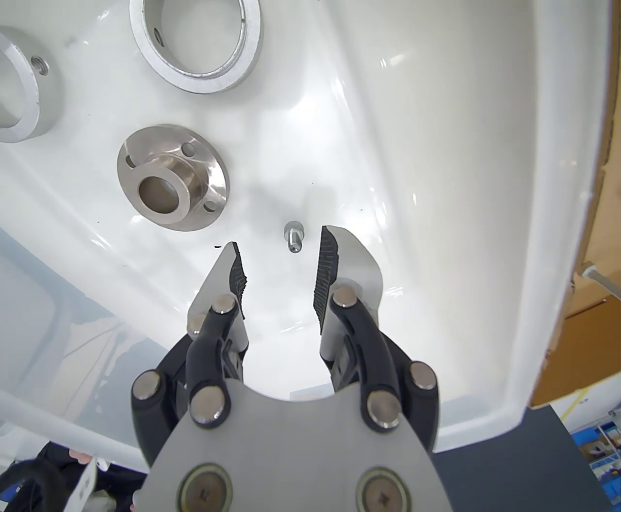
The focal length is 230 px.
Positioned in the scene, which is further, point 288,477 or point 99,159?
point 99,159

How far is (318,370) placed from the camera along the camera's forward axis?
25.9cm

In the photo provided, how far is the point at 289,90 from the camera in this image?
10.5 centimetres

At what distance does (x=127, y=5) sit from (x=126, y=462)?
0.214m

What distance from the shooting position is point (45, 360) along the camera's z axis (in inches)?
9.24

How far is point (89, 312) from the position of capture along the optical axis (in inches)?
7.47

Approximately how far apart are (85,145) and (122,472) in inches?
40.00

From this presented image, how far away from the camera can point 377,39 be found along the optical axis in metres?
0.095

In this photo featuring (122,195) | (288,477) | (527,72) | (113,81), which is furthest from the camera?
(122,195)

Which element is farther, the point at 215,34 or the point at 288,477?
the point at 215,34

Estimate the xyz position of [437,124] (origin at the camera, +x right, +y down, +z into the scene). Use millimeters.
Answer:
(72, -64, 115)

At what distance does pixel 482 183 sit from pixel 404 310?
0.117 m

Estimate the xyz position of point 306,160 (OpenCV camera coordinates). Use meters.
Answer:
(0.004, -0.048, 0.124)

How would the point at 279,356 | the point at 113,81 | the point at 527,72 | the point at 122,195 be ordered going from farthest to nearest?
the point at 279,356, the point at 122,195, the point at 113,81, the point at 527,72

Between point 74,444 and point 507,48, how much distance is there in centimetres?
25.3

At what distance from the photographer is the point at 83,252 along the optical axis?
154mm

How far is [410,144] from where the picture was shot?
121mm

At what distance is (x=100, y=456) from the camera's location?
105 mm

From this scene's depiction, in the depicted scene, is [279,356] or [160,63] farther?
[279,356]

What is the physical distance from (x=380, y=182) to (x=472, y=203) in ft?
0.212

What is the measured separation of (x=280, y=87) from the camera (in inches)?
4.12

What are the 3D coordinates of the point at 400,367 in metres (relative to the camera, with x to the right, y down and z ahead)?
(0.032, 0.037, 0.071)

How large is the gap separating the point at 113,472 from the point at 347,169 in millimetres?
1065
